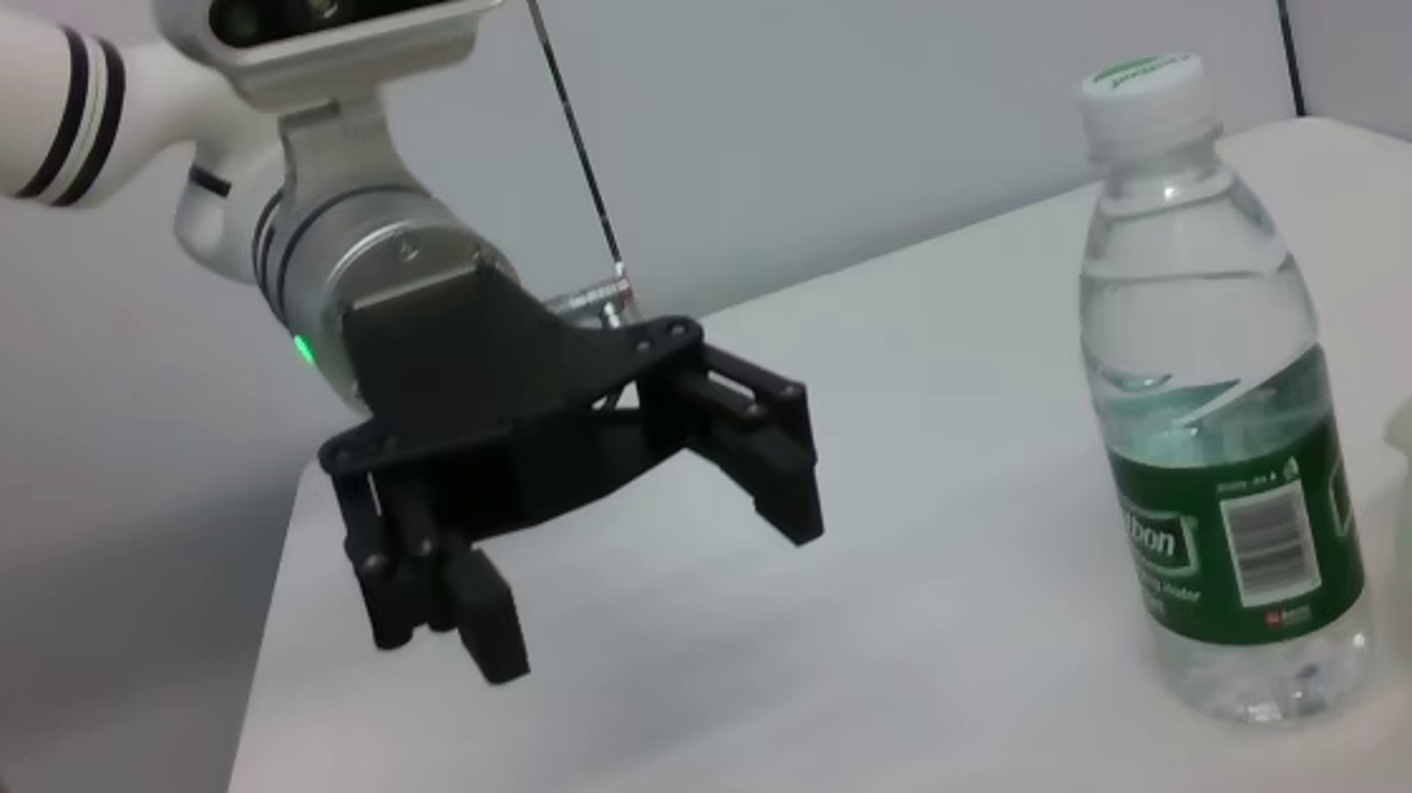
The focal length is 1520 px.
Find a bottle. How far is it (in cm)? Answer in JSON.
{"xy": [1204, 361], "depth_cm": 37.4}
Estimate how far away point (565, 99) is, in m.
0.817
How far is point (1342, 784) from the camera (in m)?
0.385
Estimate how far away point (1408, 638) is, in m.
0.431
